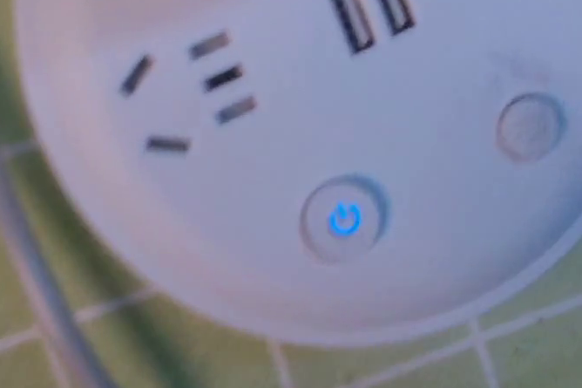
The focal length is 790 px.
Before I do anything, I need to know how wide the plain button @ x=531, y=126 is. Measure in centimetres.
1.5 centimetres
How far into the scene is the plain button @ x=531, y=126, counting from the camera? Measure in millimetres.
171 millimetres
